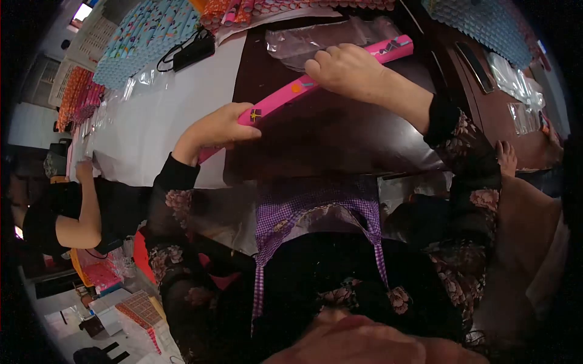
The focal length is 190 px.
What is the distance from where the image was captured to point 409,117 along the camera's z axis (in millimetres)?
201

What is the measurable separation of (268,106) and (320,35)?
1.094 ft

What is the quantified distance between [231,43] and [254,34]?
0.08 m

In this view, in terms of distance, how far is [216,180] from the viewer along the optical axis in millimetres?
418

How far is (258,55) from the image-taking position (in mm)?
415

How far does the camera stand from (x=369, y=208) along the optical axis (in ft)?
1.67

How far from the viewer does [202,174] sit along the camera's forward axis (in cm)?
42.0

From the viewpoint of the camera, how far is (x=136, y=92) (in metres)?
0.50

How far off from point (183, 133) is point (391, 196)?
115.4cm

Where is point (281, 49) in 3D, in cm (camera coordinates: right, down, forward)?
(-2.5, -34.8, 39.7)

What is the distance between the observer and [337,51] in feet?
0.66

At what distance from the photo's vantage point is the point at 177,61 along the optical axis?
0.46 metres

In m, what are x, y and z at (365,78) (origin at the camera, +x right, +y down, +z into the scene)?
(0.094, -0.133, 0.198)

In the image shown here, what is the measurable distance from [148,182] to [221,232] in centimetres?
79.8

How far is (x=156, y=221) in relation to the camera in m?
0.40

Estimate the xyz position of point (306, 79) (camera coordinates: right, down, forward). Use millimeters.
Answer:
(23, -151, 243)
